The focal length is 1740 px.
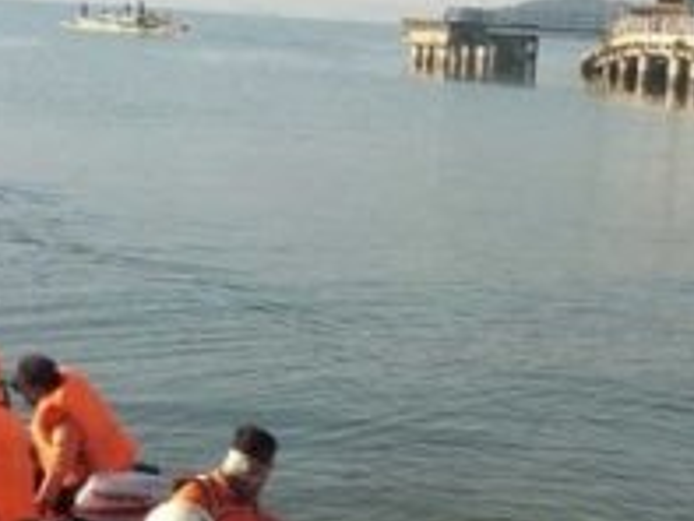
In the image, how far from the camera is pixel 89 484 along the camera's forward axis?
10.8 metres

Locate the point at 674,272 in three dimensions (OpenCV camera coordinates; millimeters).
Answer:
(5461, 206, 28809)

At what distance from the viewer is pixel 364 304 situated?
24157 millimetres

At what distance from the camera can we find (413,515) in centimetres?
1430

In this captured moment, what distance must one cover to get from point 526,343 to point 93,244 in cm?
946

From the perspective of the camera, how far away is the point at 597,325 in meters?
23.4

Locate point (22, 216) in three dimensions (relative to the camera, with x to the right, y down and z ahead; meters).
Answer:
(-5.96, -0.80, 32.35)

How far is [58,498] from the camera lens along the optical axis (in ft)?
36.3

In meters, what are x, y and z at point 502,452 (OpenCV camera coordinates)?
(1.48, 1.83, 16.45)

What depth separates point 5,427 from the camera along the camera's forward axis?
9.59 metres

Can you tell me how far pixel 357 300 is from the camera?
961 inches

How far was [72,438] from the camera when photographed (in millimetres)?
11089

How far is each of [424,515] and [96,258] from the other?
1383 cm

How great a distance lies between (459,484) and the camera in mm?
15329
